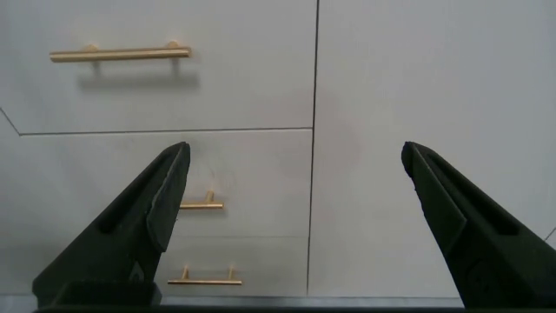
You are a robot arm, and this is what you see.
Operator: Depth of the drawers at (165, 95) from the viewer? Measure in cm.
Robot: 35 centimeters
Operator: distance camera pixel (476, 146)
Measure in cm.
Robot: 40 centimeters
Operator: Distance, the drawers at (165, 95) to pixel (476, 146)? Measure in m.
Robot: 0.43 meters
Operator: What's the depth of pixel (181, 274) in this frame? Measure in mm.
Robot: 661 millimeters
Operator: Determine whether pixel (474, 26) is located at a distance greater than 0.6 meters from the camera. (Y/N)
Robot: N
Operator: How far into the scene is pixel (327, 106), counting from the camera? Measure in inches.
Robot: 14 inches
